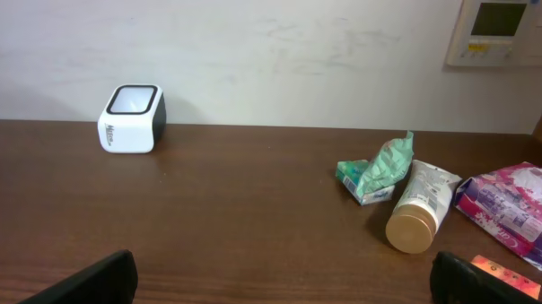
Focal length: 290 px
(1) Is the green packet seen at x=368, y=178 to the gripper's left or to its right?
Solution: The green packet seen at x=368, y=178? right.
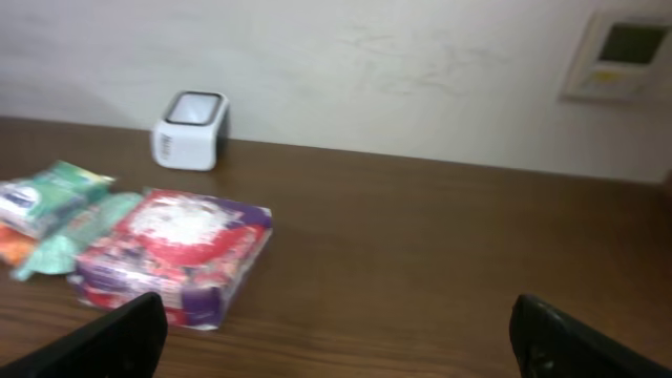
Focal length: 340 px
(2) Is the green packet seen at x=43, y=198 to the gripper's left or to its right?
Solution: The green packet seen at x=43, y=198? left.
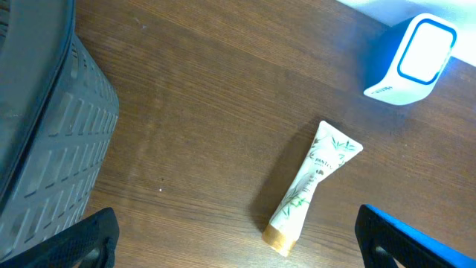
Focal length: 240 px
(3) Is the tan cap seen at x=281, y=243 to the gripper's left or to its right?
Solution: The tan cap seen at x=281, y=243? right.
